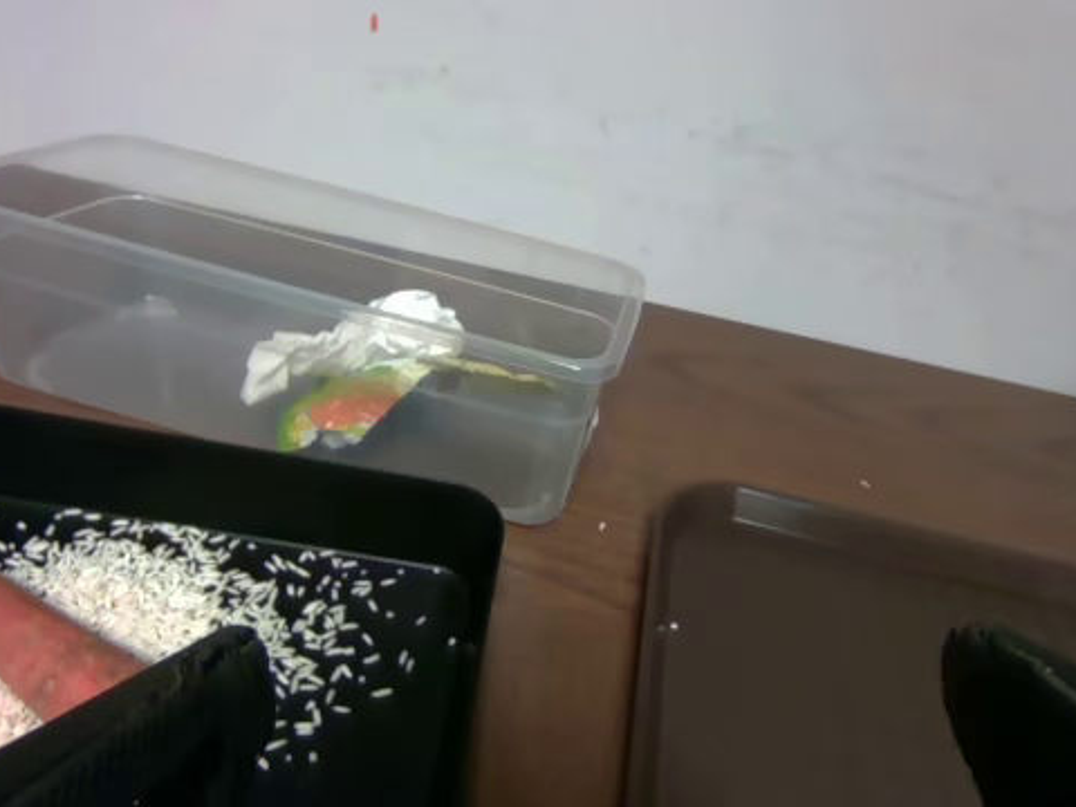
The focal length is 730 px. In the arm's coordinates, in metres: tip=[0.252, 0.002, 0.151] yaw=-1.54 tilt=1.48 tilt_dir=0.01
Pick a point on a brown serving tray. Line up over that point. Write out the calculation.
Brown serving tray: pixel (810, 597)
Spot straight below the gripper: below the picture
Error right in the picture ≈ 0.140 m
Error up in the picture ≈ 0.189 m
Picture right, in the arm's axes = (cos(yaw), sin(yaw)) = (cos(-1.54), sin(-1.54)) = (0.031, -1.000)
Picture up, in the arm's axes = (-sin(yaw), cos(yaw)) = (1.000, 0.031)
Move = error right × picture right + error up × picture up = 0.140 × (0.031, -1.000) + 0.189 × (1.000, 0.031) = (0.193, -0.134) m
Target = tip + move = (0.252, 0.002) + (0.193, -0.134) = (0.445, -0.132) m
Length of the move = √(0.193² + (-0.134)²) = 0.235 m
Lined up already (within 0.02 m)? 0.235 ≥ 0.02, so no
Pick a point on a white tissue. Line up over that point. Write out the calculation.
White tissue: pixel (370, 339)
Spot straight below the gripper: below the picture
Error right in the picture ≈ -0.083 m
Error up in the picture ≈ 0.217 m
Picture right, in the arm's axes = (cos(yaw), sin(yaw)) = (cos(-1.54), sin(-1.54)) = (0.031, -1.000)
Picture up, in the arm's axes = (-sin(yaw), cos(yaw)) = (1.000, 0.031)
Move = error right × picture right + error up × picture up = -0.083 × (0.031, -1.000) + 0.217 × (1.000, 0.031) = (0.214, 0.090) m
Target = tip + move = (0.252, 0.002) + (0.214, 0.090) = (0.466, 0.092) m
Length of the move = √(0.214² + 0.090²) = 0.232 m
Lined up already (within 0.02 m)? 0.232 ≥ 0.02, so no
